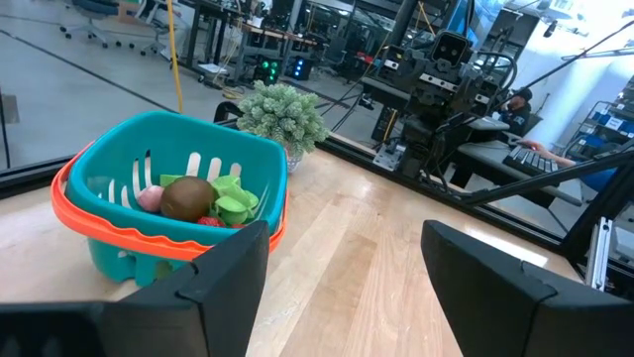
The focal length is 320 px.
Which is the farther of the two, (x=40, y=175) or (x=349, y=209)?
(x=349, y=209)

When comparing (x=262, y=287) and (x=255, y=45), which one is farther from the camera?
(x=255, y=45)

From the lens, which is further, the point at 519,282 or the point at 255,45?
the point at 255,45

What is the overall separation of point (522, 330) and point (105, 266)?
0.287 meters

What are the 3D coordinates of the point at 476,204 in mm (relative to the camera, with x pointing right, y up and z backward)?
(347, -51, -704)

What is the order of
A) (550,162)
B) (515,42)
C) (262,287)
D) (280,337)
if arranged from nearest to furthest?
(262,287), (280,337), (550,162), (515,42)

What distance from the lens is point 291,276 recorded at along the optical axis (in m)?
0.343

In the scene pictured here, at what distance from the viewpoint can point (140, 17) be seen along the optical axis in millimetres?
4133

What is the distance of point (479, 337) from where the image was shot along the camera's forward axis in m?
0.075

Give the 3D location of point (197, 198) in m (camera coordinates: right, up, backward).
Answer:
(-0.130, -0.018, -0.341)

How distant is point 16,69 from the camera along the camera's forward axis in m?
2.523

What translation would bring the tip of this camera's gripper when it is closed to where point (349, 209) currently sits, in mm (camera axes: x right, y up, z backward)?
(38, -27, -418)

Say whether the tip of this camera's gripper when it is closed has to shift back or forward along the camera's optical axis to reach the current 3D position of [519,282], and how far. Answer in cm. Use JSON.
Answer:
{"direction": "back", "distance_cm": 4.6}

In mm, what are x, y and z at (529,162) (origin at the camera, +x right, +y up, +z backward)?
(640, 59, -969)

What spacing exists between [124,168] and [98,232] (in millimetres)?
147

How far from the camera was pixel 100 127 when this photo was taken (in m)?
2.157

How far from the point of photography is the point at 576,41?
3.469 m

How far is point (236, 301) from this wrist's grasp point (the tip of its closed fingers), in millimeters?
46

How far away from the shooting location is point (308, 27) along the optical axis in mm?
3986

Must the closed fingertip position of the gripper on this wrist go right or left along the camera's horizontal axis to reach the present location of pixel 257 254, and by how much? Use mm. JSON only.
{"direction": "left", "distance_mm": 28}

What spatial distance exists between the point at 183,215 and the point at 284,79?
4.050 m

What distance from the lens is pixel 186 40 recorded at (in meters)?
3.910

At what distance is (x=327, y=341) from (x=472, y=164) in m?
0.904

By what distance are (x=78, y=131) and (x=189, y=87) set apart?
65.58 inches

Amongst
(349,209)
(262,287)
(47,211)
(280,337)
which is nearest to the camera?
(262,287)

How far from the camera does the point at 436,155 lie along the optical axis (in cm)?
70.6

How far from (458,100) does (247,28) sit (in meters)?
3.857
